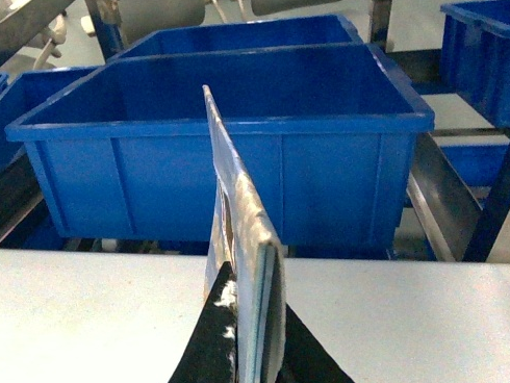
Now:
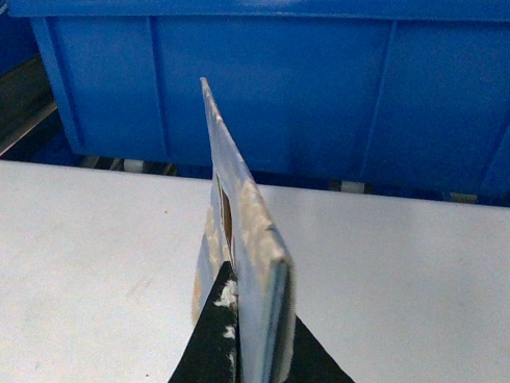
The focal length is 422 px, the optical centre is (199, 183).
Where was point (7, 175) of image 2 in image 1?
[8, 261]
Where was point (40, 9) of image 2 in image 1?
[30, 136]
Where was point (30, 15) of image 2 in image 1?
[23, 140]
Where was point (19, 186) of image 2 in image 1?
[18, 270]
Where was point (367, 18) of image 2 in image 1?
[262, 134]
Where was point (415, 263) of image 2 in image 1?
[309, 308]
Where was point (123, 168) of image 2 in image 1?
[100, 246]
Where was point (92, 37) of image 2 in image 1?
[70, 152]
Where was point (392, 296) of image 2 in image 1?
hidden
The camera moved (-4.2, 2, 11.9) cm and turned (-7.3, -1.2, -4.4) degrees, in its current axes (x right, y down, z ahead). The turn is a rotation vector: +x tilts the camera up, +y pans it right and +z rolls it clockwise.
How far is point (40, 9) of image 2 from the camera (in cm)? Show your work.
Match in image 1: (30, 136)
Lens distortion: small
Without the rotation = (30, 136) rotated by (7.3, 1.2, 4.4) degrees = (42, 68)
Parallax in y = 68 - 9 = 59 px
Pixels from centre = 68 - 183 = -115 px
Depth = (focal length × move down - pixels from centre × move ahead) / parallax = (422 × 2 - (-115) × 11.9) / 59 = (844 - (-1368.5)) / 59 = 2212.5 / 59 = 37.5 cm
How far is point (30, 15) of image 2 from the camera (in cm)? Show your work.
Match in image 1: (23, 140)
Lens distortion: small
Without the rotation = (23, 140) rotated by (7.3, 1.2, 4.4) degrees = (35, 72)
Parallax in y = 72 - 15 = 57 px
Pixels from centre = 72 - 183 = -111 px
Depth = (focal length × move down - pixels from centre × move ahead) / parallax = (422 × 2 - (-111) × 11.9) / 57 = (844 - (-1320.9)) / 57 = 2164.9 / 57 = 38.0 cm
